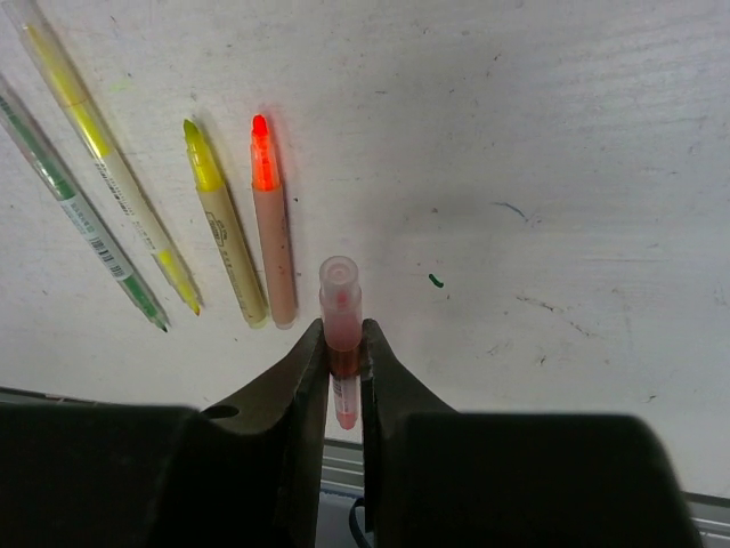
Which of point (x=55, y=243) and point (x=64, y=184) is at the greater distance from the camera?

point (x=55, y=243)

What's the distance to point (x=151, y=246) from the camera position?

0.201m

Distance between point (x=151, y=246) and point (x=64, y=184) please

0.045m

